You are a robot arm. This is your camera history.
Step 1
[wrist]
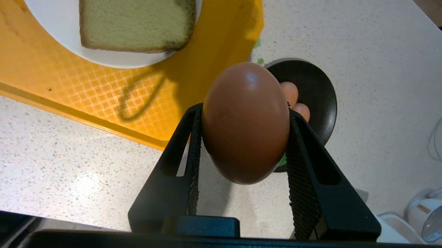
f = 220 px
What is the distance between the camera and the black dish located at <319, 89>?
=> About 39.7 cm
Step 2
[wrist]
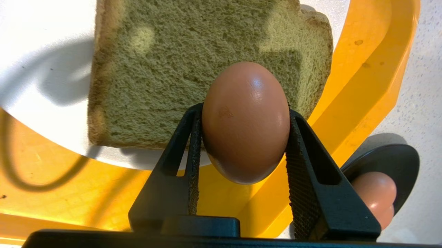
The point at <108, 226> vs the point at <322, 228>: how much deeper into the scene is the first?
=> About 10.5 cm
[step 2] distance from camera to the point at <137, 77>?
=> About 10.9 cm
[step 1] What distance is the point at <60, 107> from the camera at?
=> About 29.3 cm
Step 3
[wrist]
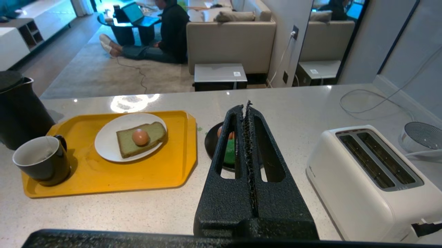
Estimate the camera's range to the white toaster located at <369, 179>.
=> About 38.7 cm
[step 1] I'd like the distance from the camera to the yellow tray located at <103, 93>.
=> About 30.9 cm
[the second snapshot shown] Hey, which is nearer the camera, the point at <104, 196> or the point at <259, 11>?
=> The point at <259, 11>
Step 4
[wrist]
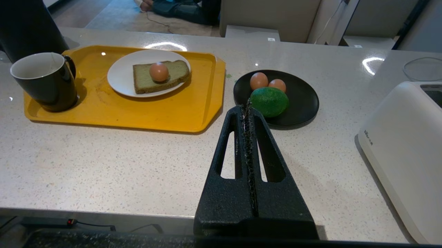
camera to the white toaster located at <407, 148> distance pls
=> About 33.6 cm
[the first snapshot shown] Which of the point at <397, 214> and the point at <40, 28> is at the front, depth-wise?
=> The point at <40, 28>
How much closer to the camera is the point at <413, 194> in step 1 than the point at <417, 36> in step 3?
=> 19.3 cm
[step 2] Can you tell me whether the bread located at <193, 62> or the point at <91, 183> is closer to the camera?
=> The bread located at <193, 62>
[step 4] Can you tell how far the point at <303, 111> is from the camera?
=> About 50.7 cm
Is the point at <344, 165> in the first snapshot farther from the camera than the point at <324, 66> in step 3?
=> Nope
